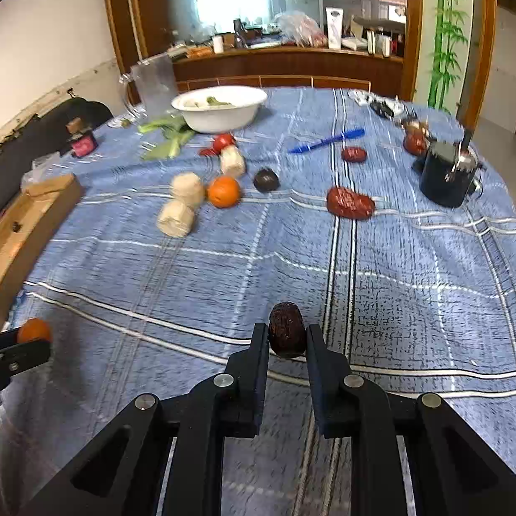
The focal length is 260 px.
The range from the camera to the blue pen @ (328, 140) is 0.316m.
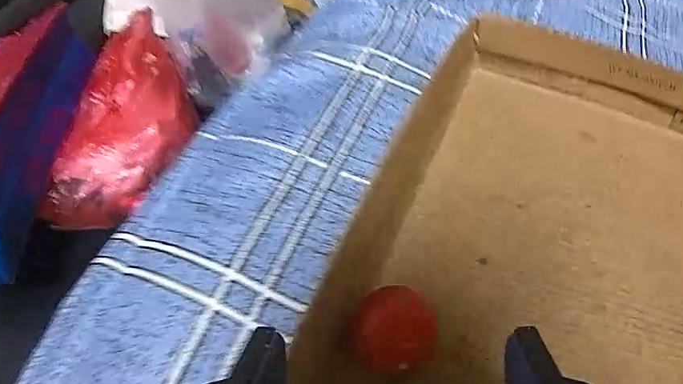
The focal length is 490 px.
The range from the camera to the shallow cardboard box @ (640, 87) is 0.253m.
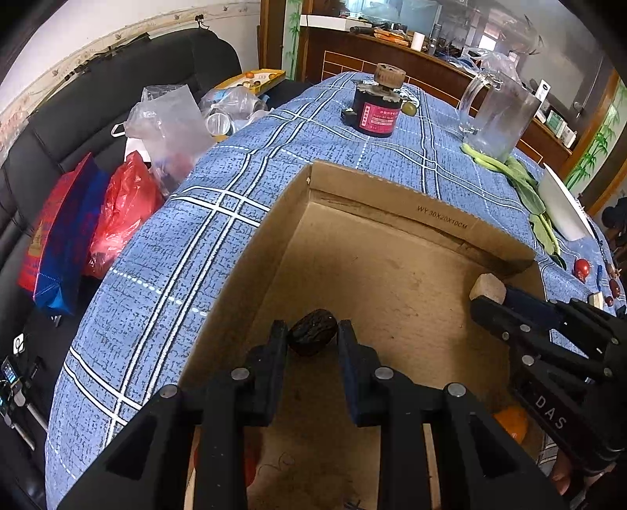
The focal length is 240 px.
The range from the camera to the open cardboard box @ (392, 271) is 0.157m.
